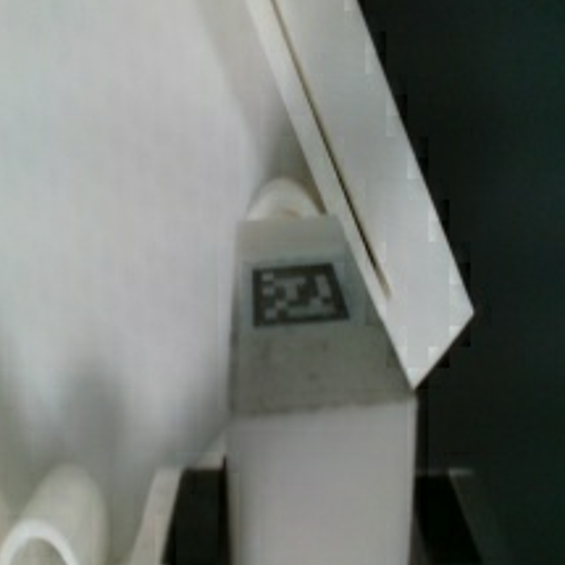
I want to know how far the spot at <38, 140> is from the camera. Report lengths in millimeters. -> 161 mm.
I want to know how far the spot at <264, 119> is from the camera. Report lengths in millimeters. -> 160 mm.
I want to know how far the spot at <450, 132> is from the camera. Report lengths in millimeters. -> 160 mm.
